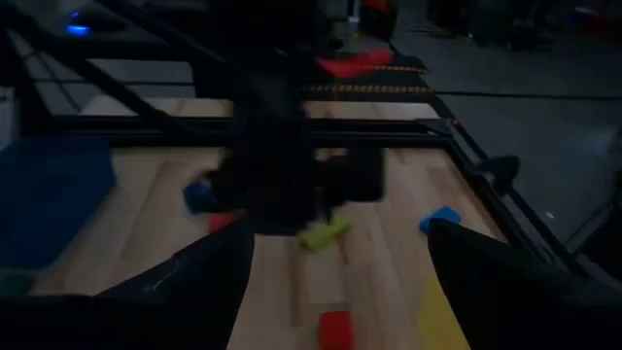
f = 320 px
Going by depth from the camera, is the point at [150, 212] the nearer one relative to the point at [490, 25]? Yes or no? Yes.
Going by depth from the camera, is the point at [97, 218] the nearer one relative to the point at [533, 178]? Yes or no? Yes.
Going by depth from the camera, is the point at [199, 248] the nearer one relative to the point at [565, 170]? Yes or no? Yes.
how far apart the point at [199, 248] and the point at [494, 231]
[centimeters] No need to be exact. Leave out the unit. 49
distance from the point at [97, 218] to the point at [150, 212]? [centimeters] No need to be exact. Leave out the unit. 7
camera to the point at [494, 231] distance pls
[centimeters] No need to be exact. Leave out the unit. 46
